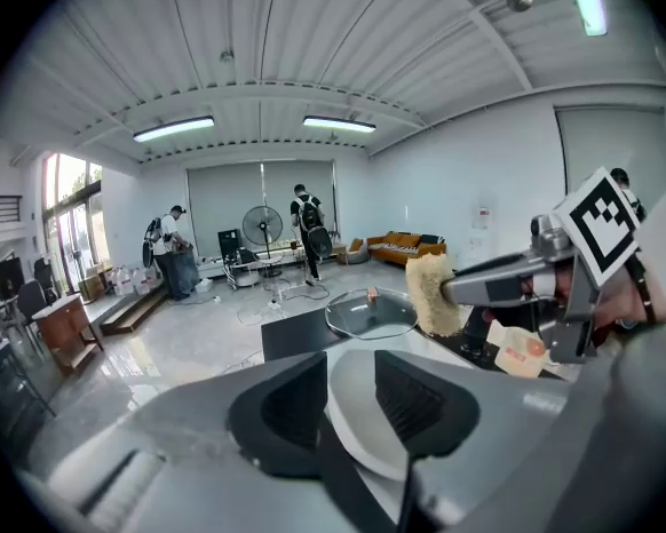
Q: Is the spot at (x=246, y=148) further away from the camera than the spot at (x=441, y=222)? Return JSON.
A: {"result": true}
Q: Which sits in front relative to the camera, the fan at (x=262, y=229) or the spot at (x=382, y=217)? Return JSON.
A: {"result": "fan at (x=262, y=229)"}
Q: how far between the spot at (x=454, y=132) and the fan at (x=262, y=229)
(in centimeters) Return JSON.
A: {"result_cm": 371}
